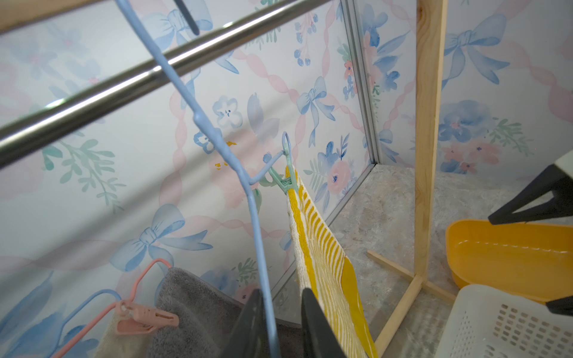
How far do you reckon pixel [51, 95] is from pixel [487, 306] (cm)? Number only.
77
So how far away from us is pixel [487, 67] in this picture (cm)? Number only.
52
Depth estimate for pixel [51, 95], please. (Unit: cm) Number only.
30
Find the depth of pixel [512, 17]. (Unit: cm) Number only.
45
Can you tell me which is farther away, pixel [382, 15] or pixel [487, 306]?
pixel [382, 15]
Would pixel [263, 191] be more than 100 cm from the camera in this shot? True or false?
false
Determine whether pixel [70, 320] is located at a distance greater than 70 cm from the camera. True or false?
false
